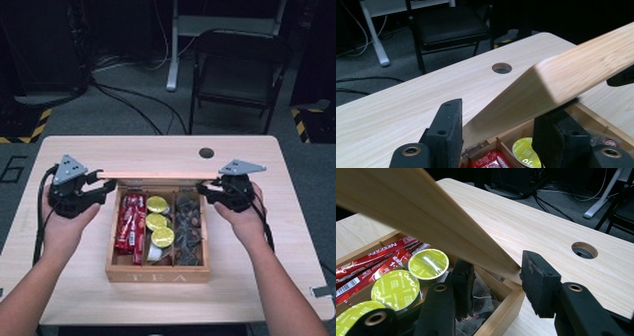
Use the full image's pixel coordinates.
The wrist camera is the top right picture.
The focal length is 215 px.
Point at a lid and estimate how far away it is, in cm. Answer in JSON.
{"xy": [606, 57], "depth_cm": 9.5}
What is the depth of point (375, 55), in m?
1.796
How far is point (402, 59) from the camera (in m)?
1.743
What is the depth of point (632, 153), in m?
0.271
